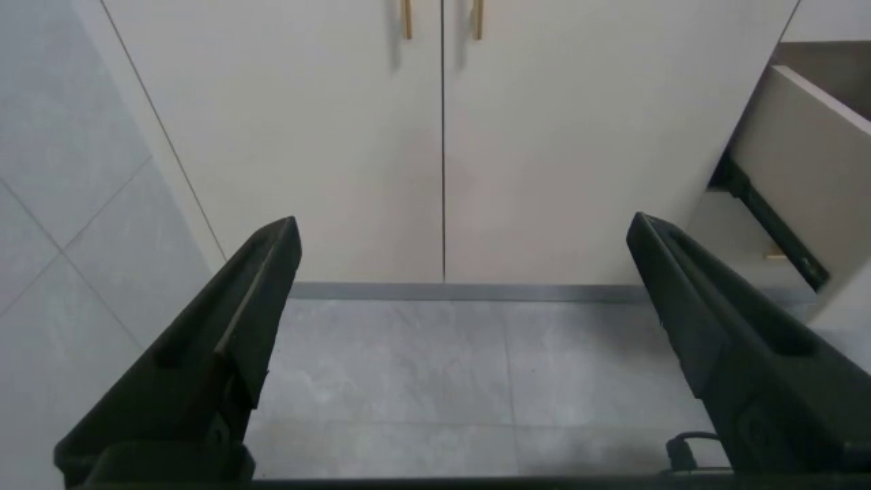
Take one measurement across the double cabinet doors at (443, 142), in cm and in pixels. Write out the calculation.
True size: about 83.9 cm
Edges: (172, 142), (726, 142)
Size in pixels = 726 - 172 = 554 px
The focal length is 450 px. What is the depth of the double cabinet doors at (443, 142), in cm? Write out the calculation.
Distance = focal length * true size / size in pixels = 450 * 83.9 / 554 = 68.1 cm
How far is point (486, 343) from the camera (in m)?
0.94
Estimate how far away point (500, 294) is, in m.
1.00
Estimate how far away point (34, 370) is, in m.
0.50
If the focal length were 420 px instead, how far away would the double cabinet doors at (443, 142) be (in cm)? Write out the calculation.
Distance = focal length * true size / size in pixels = 420 * 83.9 / 554 = 63.6 cm
